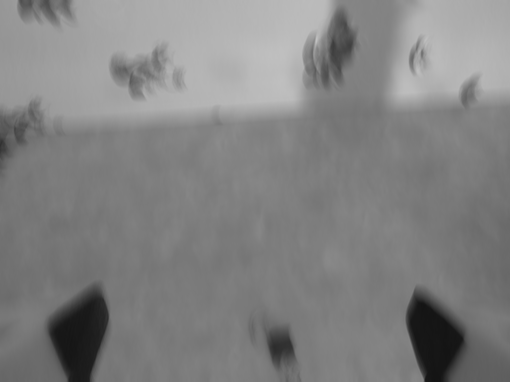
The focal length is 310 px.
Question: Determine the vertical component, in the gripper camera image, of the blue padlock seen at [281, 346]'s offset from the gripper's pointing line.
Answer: down: 22.7 centimeters

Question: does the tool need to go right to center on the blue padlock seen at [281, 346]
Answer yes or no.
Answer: yes

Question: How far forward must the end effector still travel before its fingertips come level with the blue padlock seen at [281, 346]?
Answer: 13.6 centimeters

